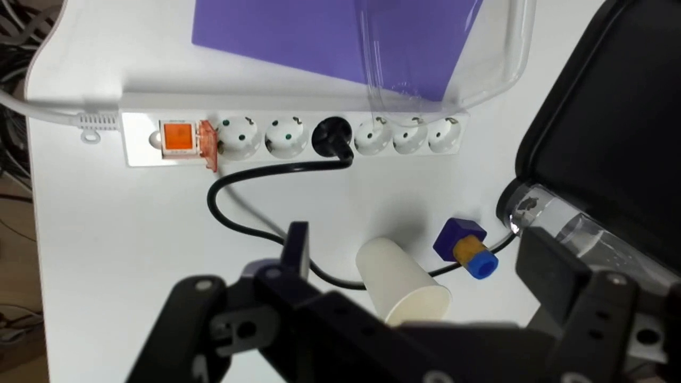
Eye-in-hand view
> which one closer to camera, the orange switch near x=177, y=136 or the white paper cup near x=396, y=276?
the orange switch
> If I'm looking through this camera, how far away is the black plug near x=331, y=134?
0.344 m
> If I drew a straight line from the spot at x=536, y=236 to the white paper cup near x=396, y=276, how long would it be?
0.305 m
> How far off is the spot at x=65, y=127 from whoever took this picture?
0.305 m
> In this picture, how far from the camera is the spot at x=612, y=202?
0.462 m
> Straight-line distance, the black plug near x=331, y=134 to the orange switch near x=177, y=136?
0.125 m
